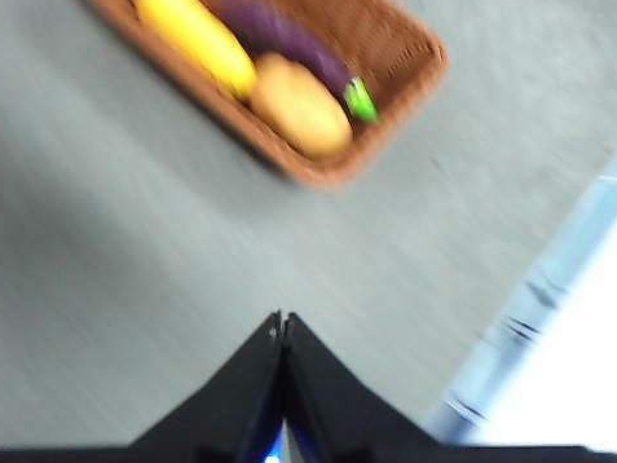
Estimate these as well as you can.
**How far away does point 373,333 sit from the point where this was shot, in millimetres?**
About 486 millimetres from the camera.

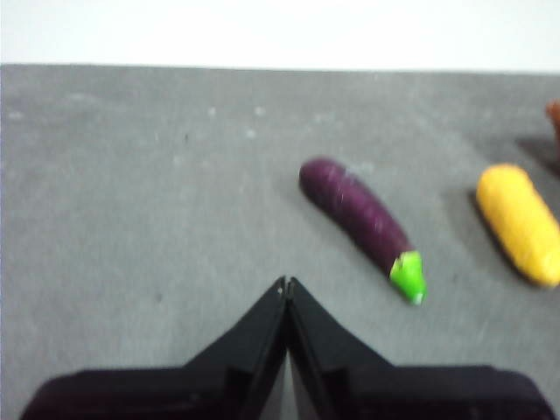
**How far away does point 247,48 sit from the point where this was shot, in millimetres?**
About 687 millimetres from the camera.

